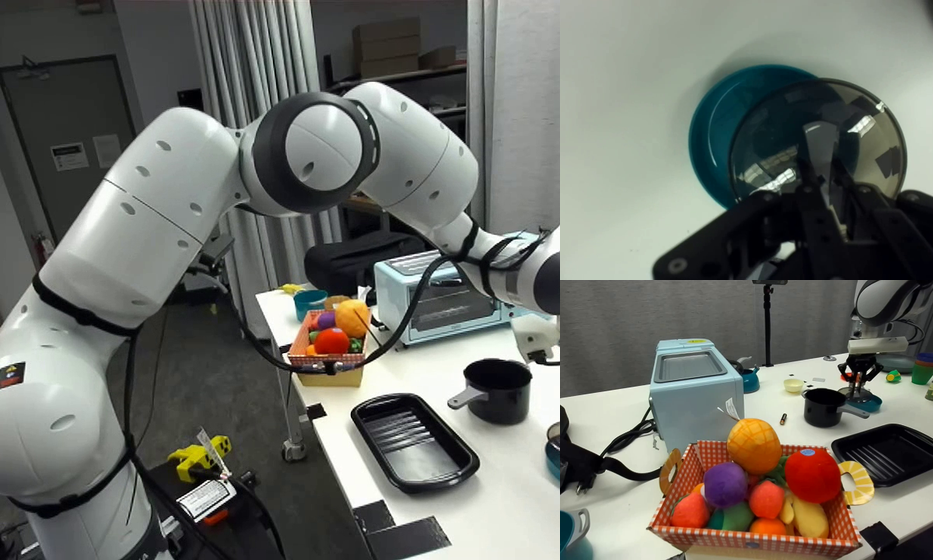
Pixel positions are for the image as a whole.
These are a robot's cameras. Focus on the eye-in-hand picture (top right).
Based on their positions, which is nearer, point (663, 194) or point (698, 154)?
point (698, 154)

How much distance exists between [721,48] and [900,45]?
0.120 m

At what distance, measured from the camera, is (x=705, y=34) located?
19.6cm

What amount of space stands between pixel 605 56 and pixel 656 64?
0.121 ft

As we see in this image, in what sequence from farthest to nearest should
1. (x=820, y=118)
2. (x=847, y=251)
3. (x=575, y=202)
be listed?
1. (x=575, y=202)
2. (x=820, y=118)
3. (x=847, y=251)

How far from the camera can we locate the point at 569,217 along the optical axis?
0.267 m

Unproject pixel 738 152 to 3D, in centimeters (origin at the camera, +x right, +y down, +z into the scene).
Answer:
(-0.5, 0.8, 18.6)

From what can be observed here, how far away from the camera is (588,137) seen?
0.236 metres

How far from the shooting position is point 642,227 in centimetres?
26.1

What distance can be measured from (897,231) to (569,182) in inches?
10.14

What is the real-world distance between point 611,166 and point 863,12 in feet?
0.727

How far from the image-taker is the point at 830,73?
0.194 meters

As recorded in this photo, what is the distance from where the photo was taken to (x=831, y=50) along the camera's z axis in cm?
18.9

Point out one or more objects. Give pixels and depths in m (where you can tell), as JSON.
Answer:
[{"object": "shallow teal pan", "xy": [711, 128], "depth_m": 0.218}, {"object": "smoky see-through round lid", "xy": [768, 128]}]

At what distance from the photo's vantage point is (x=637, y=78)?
0.701 feet

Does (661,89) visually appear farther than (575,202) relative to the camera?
No

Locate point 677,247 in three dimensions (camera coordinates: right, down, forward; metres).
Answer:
(-0.022, 0.035, 0.094)

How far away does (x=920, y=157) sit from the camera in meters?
0.206
